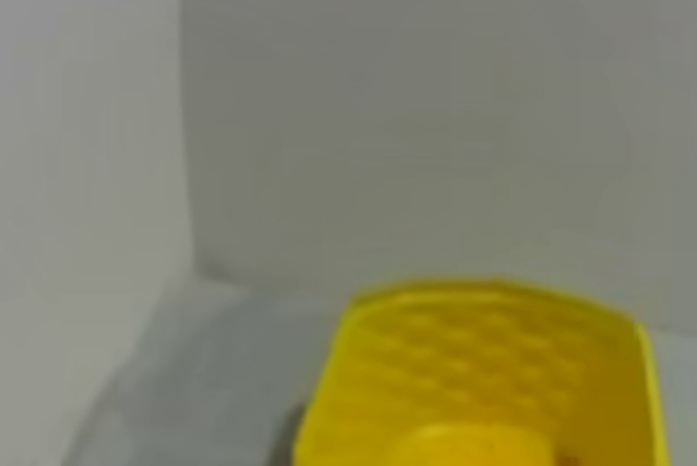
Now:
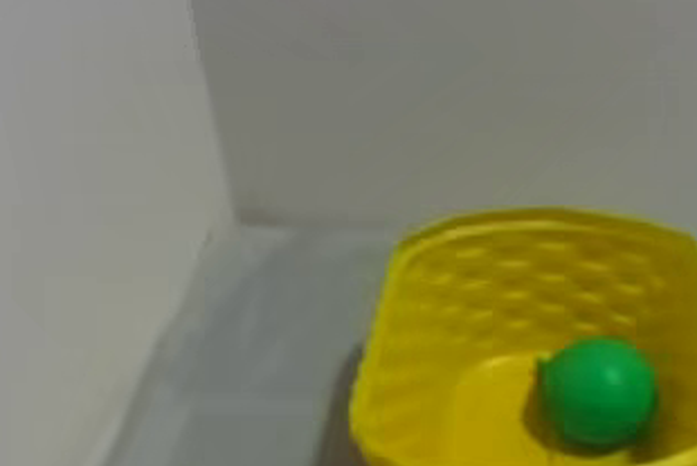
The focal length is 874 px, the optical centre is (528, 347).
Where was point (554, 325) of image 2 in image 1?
[492, 397]
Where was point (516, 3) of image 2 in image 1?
[485, 88]
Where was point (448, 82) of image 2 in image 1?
[412, 158]
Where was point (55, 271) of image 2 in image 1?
[22, 291]
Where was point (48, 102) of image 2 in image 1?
[36, 126]
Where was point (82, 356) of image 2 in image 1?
[37, 379]
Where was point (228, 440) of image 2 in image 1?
out of view
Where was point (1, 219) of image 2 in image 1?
out of view
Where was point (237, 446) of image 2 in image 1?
out of view
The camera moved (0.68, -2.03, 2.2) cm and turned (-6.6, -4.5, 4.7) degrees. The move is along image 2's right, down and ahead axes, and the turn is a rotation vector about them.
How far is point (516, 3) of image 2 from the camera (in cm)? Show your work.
Match in image 1: (485, 88)
Lens distortion: too large to triangulate
Depth ≈ 62.2 cm
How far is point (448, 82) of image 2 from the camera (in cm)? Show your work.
Match in image 1: (412, 158)
Lens distortion: too large to triangulate
Depth ≈ 66.5 cm
